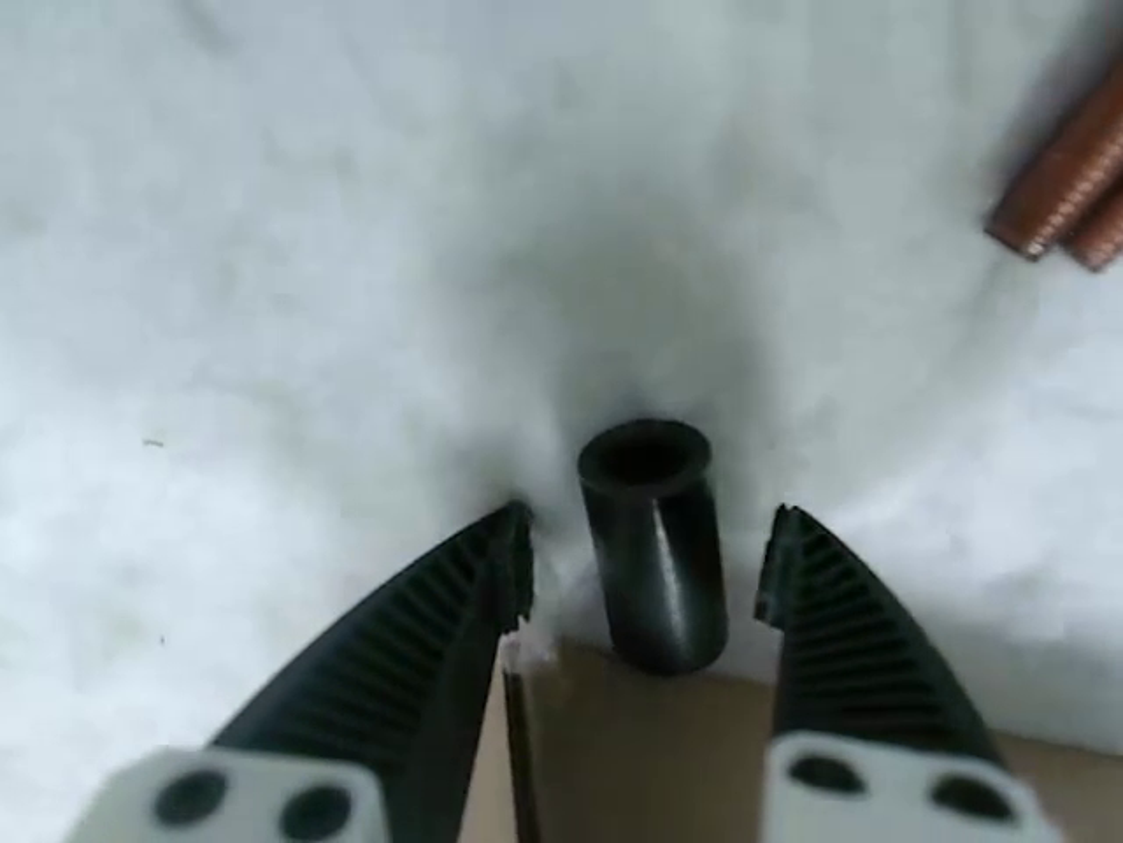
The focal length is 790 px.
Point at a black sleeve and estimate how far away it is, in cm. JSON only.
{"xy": [657, 589], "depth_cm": 12.7}
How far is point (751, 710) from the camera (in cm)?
15.2
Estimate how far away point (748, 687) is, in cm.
15.8
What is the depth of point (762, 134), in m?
0.109
